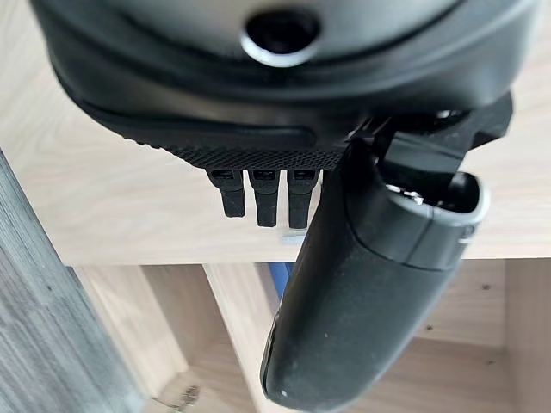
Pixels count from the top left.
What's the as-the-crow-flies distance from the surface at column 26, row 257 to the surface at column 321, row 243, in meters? about 0.724 meters
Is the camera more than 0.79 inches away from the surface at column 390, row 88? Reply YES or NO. YES
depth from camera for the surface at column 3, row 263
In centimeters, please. about 50.1 centimeters
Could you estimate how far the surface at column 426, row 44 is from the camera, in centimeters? about 4.0 centimeters
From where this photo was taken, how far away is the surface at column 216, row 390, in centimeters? about 59.5 centimeters
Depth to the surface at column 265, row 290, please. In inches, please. about 16.2 inches
